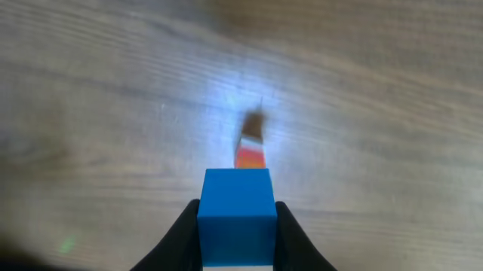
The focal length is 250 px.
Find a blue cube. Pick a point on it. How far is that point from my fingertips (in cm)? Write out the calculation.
Where the fingertips would meet: pixel (241, 213), depth ~ 9.9 cm
Blue cube: pixel (237, 211), depth ~ 7.9 cm
Forward = object depth - fingertip depth = 7.9 - 9.9 = -2.0 cm
Right of the fingertips ~ -0.1 cm
Down from the fingertips ~ -0.7 cm
Total distance = sqrt(forward**2 + right**2 + down**2) = sqrt((-2.0)**2 + (-0.1)**2 + (-0.7)**2) = 2.1 cm
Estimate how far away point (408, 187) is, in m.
0.285
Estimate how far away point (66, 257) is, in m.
0.344
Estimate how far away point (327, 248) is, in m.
0.323
